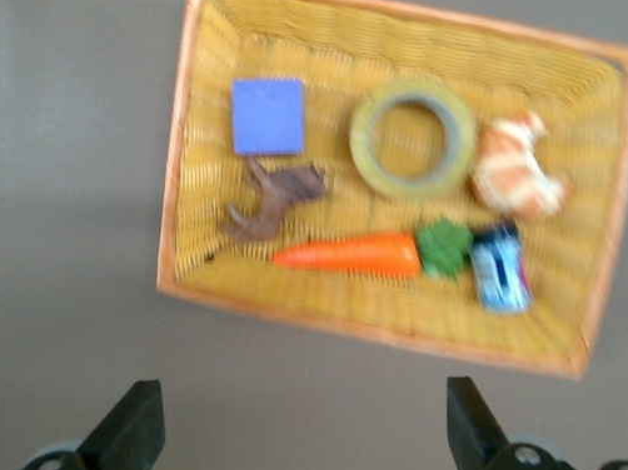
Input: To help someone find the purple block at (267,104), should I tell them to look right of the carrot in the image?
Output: no
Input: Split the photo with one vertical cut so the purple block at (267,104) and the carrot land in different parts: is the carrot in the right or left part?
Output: right
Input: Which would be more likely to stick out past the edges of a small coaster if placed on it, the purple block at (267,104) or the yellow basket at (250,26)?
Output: the yellow basket
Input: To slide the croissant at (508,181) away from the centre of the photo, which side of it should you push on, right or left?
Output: left
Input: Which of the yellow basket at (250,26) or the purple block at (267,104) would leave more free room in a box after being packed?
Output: the purple block
